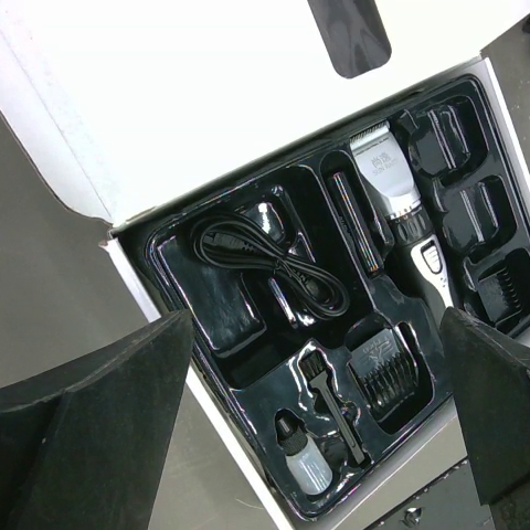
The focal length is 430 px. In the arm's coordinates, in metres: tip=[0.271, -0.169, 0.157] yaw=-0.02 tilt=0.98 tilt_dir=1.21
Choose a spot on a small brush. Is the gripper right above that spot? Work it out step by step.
Small brush: at (313, 367)
Going straight down, the gripper lands at: (221, 301)
Gap right in the picture: about 0.044 m
Gap up in the picture: about -0.037 m
Picture right, in the arm's axes = (cos(yaw), sin(yaw)) = (cos(-0.02), sin(-0.02)) = (1.000, -0.020)
Picture up, in the arm's axes = (-sin(yaw), cos(yaw)) = (0.020, 1.000)
Move = gap right * picture right + gap up * picture up = 0.044 * (1.000, -0.020) + (-0.037) * (0.020, 1.000) = (0.043, -0.038) m
Goal = tip + move = (0.271, -0.169) + (0.043, -0.038) = (0.314, -0.207) m
Distance to move = sqrt(0.043^2 + (-0.038)^2) = 0.057 m
Lined up (within 0.02 m)? 0.057 >= 0.02, so no
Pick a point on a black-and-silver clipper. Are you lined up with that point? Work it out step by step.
Black-and-silver clipper: at (381, 162)
Going straight down, the gripper lands at: (221, 301)
Gap right in the picture: about 0.095 m
Gap up in the picture: about 0.089 m
Picture right, in the arm's axes = (cos(yaw), sin(yaw)) = (cos(-0.02), sin(-0.02)) = (1.000, -0.020)
Picture up, in the arm's axes = (-sin(yaw), cos(yaw)) = (0.020, 1.000)
Move = gap right * picture right + gap up * picture up = 0.095 * (1.000, -0.020) + 0.089 * (0.020, 1.000) = (0.097, 0.087) m
Goal = tip + move = (0.271, -0.169) + (0.097, 0.087) = (0.368, -0.082) m
Distance to move = sqrt(0.097^2 + 0.087^2) = 0.130 m
Lined up (within 0.02 m)? 0.130 >= 0.02, so no
